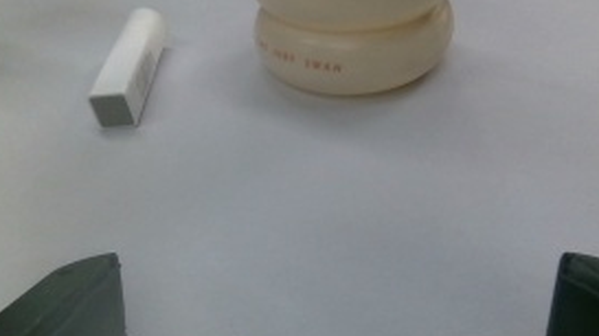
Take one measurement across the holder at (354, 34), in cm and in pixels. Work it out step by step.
True size ≈ 9.4 cm
Edges: (257, 36), (450, 36)
Size in pixels = 450 - 257 = 193 px
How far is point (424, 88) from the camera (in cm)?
23.8
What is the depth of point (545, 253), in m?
0.162
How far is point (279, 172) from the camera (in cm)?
20.2
